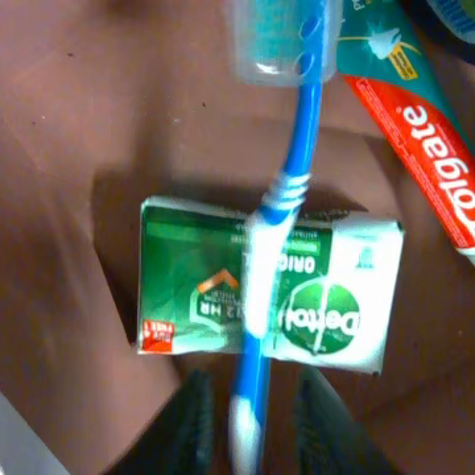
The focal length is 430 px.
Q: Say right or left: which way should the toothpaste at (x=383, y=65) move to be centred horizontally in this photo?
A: left
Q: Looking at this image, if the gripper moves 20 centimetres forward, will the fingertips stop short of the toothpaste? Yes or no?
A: no
